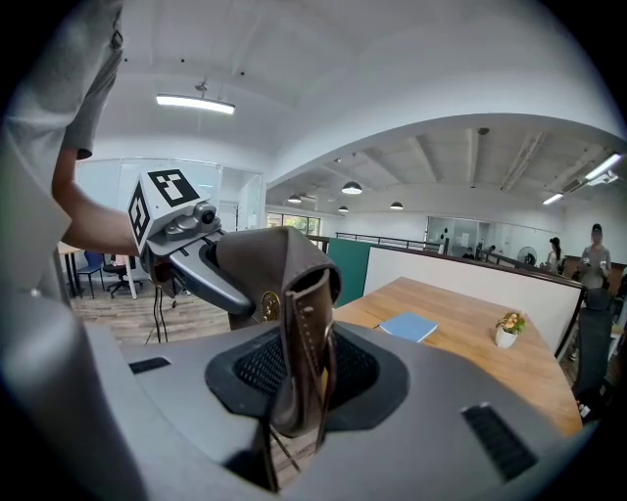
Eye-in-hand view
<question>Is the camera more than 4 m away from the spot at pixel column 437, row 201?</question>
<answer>Yes</answer>
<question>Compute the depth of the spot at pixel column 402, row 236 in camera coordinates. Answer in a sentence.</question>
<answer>The camera is separated from the spot at pixel column 402, row 236 by 6.17 m.</answer>
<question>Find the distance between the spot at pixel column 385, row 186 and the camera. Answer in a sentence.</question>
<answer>The spot at pixel column 385, row 186 has a depth from the camera of 6.15 m.</answer>
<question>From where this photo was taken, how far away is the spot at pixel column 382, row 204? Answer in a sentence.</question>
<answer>Seen from the camera, the spot at pixel column 382, row 204 lies at a depth of 6.53 m.</answer>
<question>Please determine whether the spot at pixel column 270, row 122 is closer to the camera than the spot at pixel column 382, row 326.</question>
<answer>No</answer>
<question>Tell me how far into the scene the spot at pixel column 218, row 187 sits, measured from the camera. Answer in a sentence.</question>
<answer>The spot at pixel column 218, row 187 lies at roughly 2.79 m from the camera.</answer>
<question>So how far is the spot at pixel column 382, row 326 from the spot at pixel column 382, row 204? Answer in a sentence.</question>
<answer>The segment joining the spot at pixel column 382, row 326 and the spot at pixel column 382, row 204 has a length of 7.11 m.</answer>
